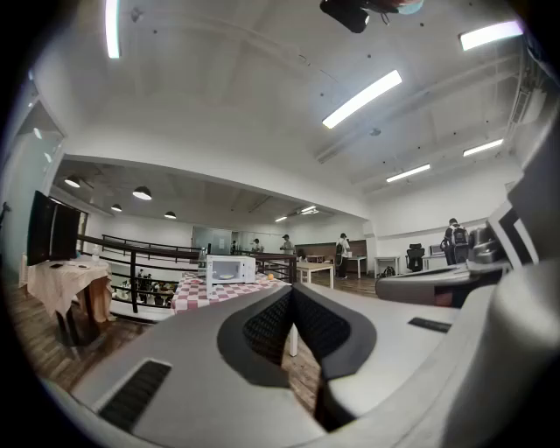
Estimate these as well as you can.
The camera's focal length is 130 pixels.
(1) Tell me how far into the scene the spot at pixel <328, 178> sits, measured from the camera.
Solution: 134 in
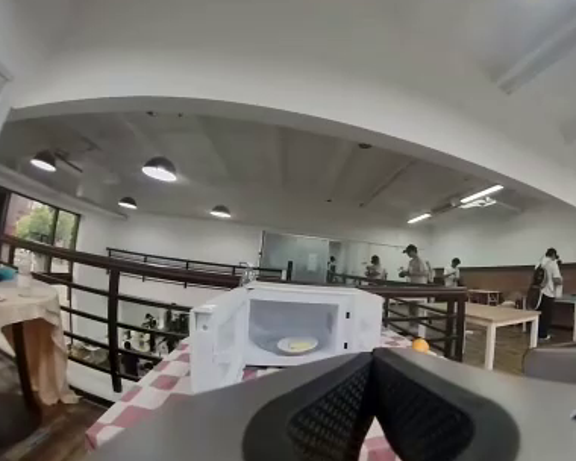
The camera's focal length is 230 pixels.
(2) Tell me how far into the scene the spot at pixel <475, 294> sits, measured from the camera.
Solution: 140 in
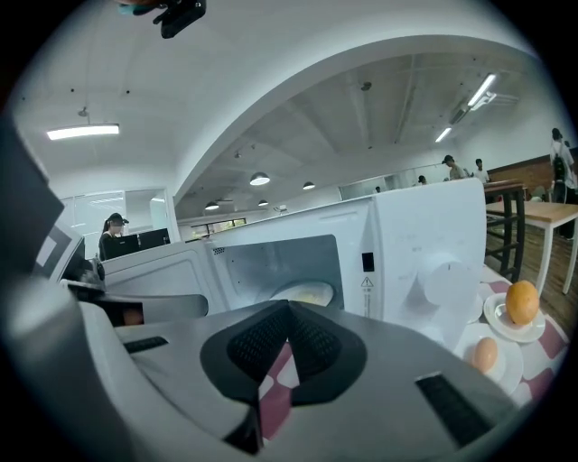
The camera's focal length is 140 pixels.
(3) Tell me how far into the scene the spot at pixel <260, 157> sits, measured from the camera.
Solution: 134 in
